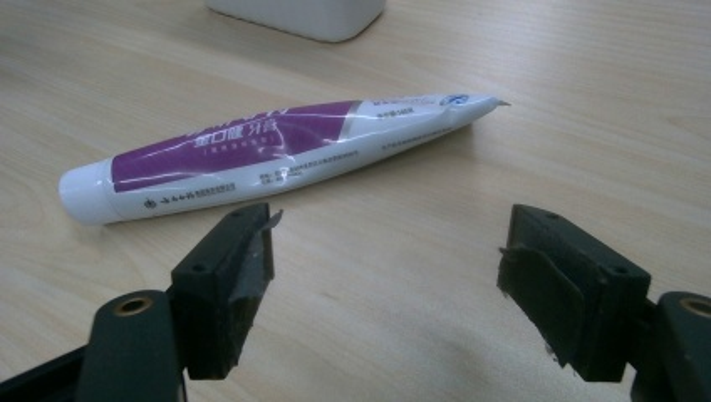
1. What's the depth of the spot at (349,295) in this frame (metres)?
The depth is 0.145 metres.
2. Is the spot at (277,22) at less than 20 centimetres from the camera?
no
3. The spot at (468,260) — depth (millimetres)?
The depth is 150 millimetres.
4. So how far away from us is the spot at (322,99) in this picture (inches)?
Depth: 8.5 inches.
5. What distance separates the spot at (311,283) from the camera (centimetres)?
It's about 14.9 centimetres away.
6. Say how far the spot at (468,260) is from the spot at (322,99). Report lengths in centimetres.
~12.6 centimetres
